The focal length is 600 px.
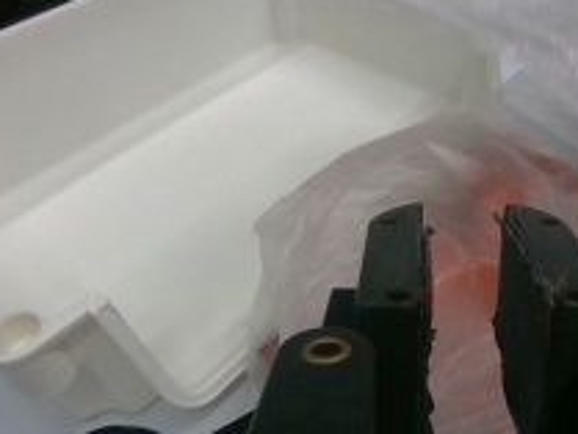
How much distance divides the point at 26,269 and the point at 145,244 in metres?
0.058

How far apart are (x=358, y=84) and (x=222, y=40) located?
96 millimetres

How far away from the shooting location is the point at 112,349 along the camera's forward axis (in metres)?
0.213

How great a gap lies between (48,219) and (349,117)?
183 millimetres

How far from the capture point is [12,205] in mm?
365

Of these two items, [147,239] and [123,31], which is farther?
[123,31]

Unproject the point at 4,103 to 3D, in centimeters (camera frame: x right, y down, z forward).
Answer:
(-14.6, -5.9, 35.1)

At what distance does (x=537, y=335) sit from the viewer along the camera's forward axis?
76 mm

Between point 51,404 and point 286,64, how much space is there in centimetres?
27.1

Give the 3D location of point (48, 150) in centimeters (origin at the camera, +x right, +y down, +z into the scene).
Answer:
(-13.3, -3.7, 37.5)

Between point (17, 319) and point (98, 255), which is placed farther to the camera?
point (98, 255)

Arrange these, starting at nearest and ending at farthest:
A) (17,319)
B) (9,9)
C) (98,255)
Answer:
(17,319) < (98,255) < (9,9)

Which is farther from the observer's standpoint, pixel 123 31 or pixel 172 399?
pixel 123 31

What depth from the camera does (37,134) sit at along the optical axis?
1.208 feet

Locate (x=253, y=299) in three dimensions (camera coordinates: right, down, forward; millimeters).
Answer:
(-16, 40, 295)

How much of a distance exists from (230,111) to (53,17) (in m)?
0.110

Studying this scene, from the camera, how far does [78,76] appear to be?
372 millimetres

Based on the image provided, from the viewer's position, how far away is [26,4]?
6.598 feet

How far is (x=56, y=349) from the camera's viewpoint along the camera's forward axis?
0.203m

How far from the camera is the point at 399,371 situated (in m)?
0.077

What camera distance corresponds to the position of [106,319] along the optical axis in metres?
0.203

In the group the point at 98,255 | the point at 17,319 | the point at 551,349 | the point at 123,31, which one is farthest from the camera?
the point at 123,31

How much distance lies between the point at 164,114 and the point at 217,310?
16.6cm
